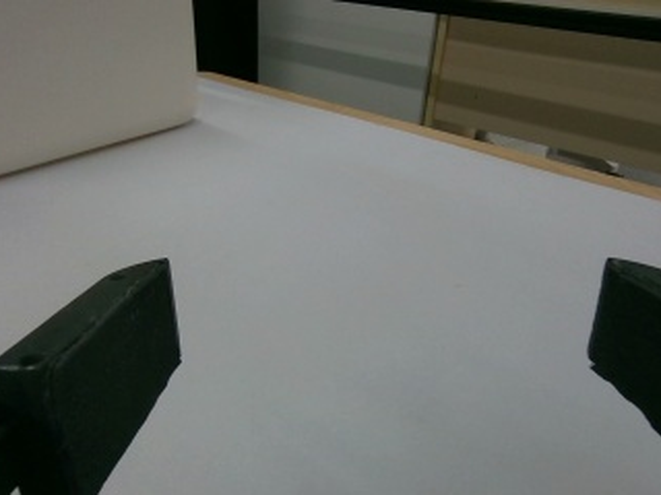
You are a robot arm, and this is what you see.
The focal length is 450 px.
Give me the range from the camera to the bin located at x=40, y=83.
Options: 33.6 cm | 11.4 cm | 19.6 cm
33.6 cm
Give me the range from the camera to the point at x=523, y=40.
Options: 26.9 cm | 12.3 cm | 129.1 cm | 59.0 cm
129.1 cm
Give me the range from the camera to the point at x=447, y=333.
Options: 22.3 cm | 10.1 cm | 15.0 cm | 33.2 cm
22.3 cm
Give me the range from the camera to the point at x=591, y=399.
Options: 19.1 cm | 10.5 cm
19.1 cm
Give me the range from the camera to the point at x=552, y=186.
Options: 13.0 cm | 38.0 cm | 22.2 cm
38.0 cm
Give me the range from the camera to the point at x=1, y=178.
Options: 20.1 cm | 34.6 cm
34.6 cm
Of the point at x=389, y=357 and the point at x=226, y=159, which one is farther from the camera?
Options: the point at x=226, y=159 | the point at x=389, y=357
the point at x=226, y=159
